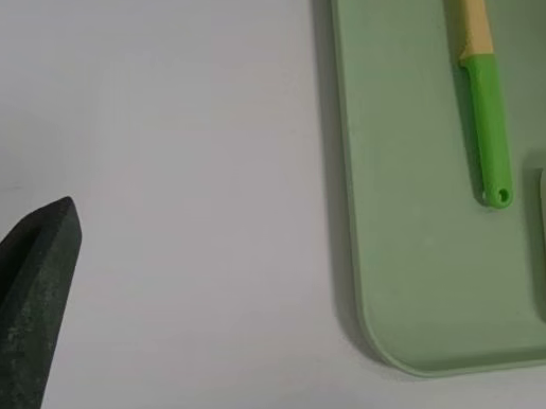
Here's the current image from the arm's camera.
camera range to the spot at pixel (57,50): 30 centimeters
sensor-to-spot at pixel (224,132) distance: 32 centimeters
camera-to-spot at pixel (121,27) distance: 31 centimeters
